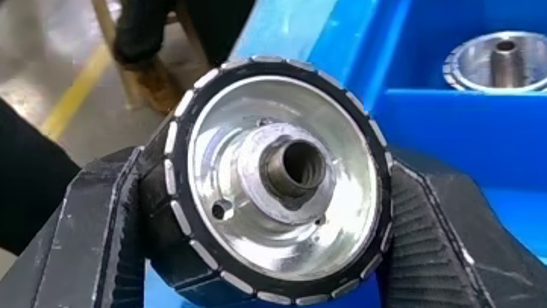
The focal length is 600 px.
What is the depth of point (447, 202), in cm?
7.4
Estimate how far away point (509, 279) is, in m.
0.06
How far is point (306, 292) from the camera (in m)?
0.08
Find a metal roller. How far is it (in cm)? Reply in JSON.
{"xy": [265, 193], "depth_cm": 8.2}
